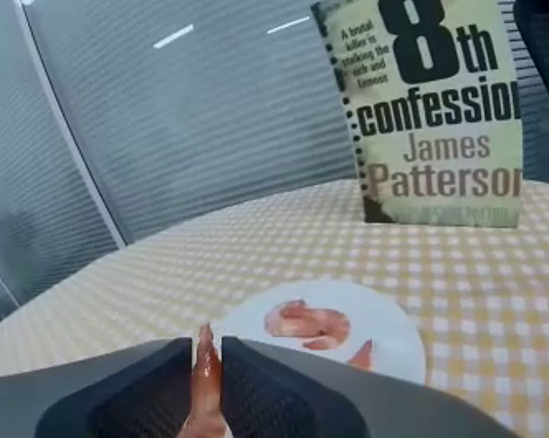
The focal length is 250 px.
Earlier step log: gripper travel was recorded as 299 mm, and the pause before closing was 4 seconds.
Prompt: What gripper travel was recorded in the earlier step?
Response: The recorded gripper travel was 299 mm.

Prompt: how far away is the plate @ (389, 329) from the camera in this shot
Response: 16.6 cm.

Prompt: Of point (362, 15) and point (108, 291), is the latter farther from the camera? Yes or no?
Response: Yes.

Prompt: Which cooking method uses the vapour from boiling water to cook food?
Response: Steaming

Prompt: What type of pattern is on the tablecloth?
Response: A checked pattern

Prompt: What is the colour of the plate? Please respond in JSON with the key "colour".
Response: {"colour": "white"}

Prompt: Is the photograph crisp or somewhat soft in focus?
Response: Somewhat soft

